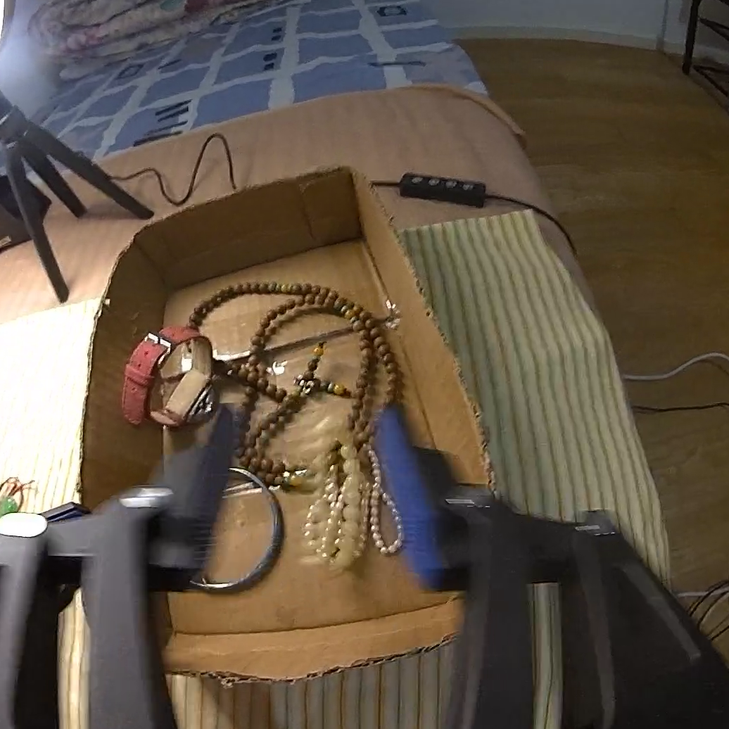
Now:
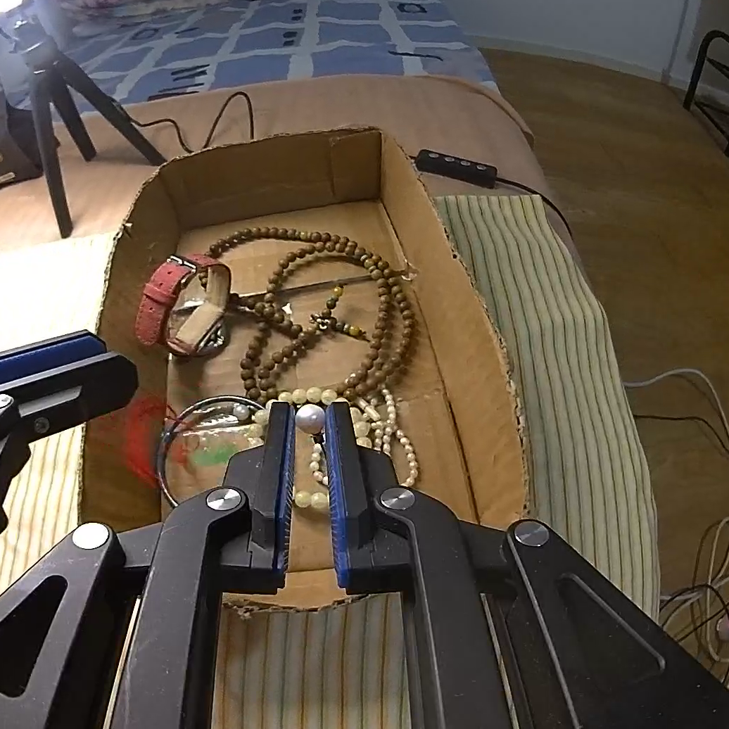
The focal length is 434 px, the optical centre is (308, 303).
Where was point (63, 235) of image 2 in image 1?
[60, 300]
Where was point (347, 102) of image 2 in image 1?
[328, 128]
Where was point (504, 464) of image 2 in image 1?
hidden
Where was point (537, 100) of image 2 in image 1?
[534, 86]
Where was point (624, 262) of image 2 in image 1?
[639, 246]
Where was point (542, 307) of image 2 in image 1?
[538, 339]
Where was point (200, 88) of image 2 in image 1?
[183, 127]
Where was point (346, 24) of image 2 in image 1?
[326, 38]
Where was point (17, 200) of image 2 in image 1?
[15, 264]
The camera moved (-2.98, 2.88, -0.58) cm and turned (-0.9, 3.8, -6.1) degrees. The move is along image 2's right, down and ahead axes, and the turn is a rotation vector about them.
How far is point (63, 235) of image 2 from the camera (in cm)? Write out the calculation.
Match in image 1: (60, 300)
Lens distortion: too large to triangulate
Estimated depth ~ 35.7 cm
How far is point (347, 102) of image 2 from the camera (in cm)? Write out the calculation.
Match in image 1: (328, 128)
Lens distortion: too large to triangulate
Estimated depth ~ 43.0 cm
